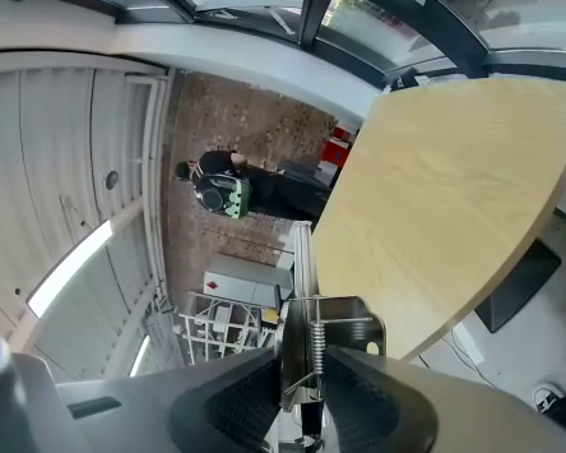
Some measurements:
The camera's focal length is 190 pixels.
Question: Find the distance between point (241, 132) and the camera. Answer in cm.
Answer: 256.0 cm.

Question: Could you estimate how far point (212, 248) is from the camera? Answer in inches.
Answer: 135.9 in.

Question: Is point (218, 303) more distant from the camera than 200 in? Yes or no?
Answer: No.

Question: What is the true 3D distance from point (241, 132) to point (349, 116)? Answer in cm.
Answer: 147.9 cm.

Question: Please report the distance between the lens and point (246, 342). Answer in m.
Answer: 4.116 m.

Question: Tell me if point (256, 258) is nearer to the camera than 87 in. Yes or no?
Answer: No.

